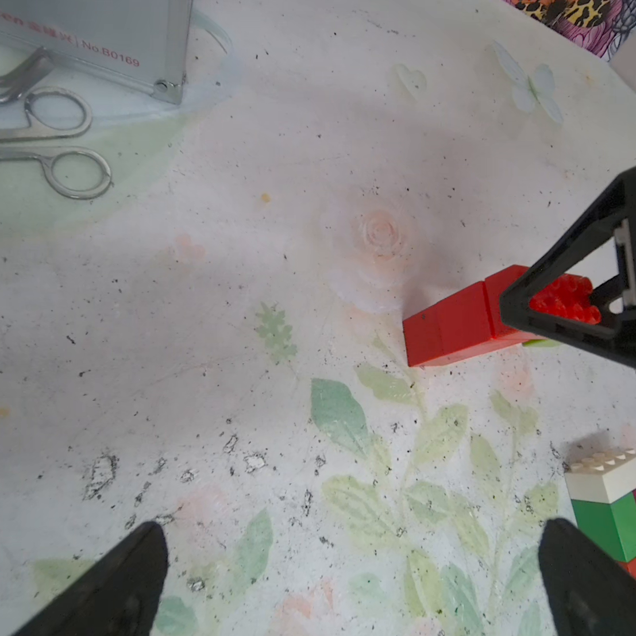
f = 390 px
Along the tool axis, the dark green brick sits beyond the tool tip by 13.1 centimetres.
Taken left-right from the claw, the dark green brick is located 18.6 centimetres right.
